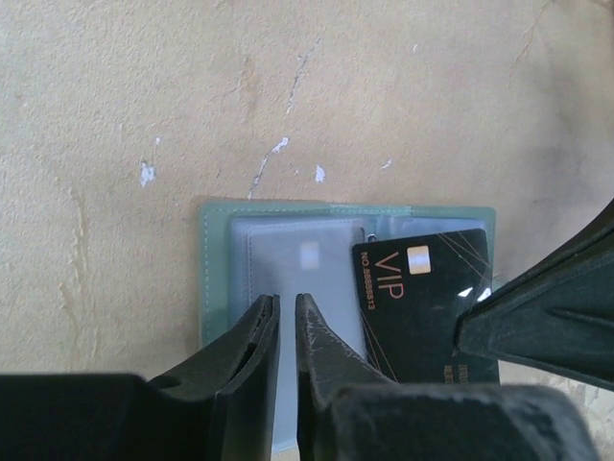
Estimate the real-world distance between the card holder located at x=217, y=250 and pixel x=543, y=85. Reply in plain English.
I get 9 in.

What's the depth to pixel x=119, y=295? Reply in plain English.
About 6 in from the camera.

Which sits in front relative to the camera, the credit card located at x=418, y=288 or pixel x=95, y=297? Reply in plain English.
Pretty sure it's pixel x=95, y=297.

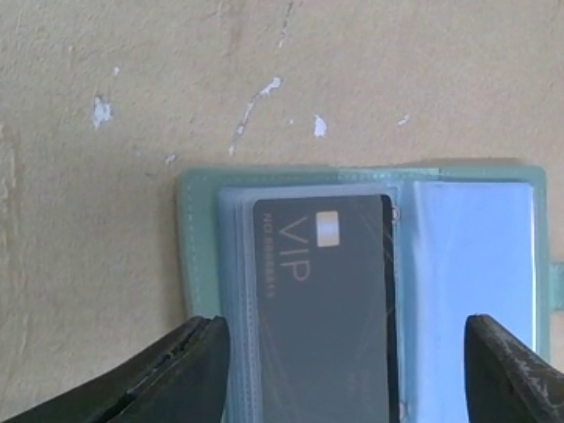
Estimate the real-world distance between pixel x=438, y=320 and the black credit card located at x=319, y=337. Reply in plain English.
I get 2 in.

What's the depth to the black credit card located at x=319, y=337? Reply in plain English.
About 8 in from the camera.

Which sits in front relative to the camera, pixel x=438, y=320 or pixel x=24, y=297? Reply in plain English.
Pretty sure it's pixel x=24, y=297.

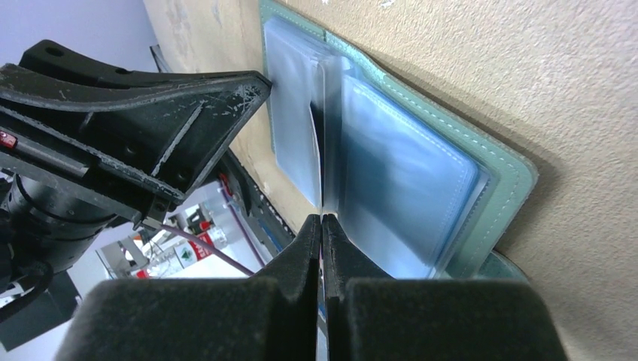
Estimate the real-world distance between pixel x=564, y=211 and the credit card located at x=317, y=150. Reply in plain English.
I get 4 in.

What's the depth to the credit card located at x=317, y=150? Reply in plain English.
About 6 in from the camera.

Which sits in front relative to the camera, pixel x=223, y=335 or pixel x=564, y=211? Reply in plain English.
Pretty sure it's pixel x=223, y=335.

